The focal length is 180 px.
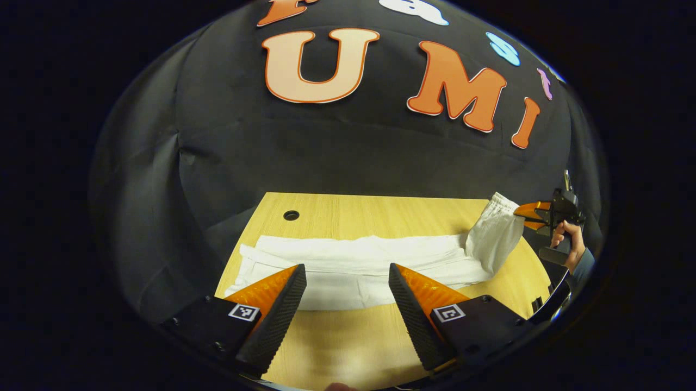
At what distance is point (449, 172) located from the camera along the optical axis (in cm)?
63.6

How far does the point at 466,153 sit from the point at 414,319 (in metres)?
0.709

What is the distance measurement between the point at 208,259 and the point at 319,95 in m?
0.853

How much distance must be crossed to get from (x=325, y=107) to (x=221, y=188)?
517 millimetres

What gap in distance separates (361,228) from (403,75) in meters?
0.578

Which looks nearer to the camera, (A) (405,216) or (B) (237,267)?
(B) (237,267)

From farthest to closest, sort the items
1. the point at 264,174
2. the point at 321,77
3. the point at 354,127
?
the point at 264,174 > the point at 354,127 > the point at 321,77

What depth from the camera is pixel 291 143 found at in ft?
1.797

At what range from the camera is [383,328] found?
278 mm

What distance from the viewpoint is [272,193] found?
75.0 centimetres

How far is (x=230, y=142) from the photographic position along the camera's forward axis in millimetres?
492

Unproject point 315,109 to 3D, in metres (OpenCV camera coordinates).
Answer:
(-0.095, -0.310, 0.460)

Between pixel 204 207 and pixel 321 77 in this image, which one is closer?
pixel 321 77

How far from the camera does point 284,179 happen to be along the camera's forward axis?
2.177ft

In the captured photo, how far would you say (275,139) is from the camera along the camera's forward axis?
1.744 ft

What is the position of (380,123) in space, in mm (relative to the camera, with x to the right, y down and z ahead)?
(106, -271, 488)

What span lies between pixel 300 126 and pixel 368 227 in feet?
1.484

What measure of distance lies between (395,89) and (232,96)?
0.516 m

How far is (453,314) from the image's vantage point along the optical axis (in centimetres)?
5.7

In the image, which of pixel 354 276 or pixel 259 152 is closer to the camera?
pixel 354 276

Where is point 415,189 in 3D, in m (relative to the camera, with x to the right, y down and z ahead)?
(0.298, -0.047, 0.717)

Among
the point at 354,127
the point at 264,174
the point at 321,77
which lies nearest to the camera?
the point at 321,77

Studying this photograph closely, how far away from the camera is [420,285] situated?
104 millimetres
